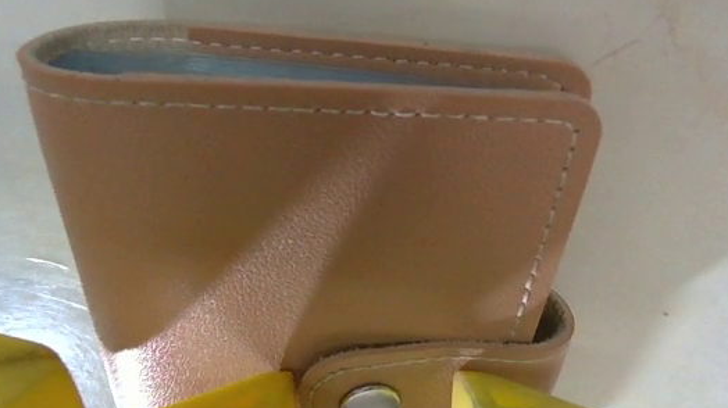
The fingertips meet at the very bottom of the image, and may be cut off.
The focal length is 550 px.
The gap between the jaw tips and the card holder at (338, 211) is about 4.0 centimeters.
